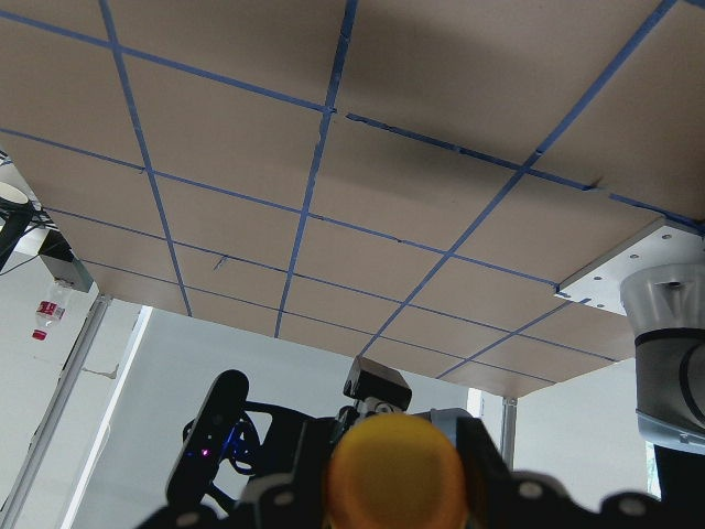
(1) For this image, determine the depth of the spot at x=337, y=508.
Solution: approximately 0.13 m
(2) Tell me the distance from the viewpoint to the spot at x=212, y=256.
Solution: approximately 1.01 m
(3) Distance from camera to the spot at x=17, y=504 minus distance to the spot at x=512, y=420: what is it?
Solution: approximately -0.34 m
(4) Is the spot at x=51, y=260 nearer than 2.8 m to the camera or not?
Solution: yes
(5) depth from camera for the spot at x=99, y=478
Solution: approximately 2.20 m
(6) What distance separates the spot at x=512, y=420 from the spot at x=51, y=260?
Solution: approximately 1.35 m
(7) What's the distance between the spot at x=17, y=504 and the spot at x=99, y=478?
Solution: approximately 1.09 m
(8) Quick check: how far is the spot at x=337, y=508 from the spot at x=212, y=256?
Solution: approximately 0.93 m
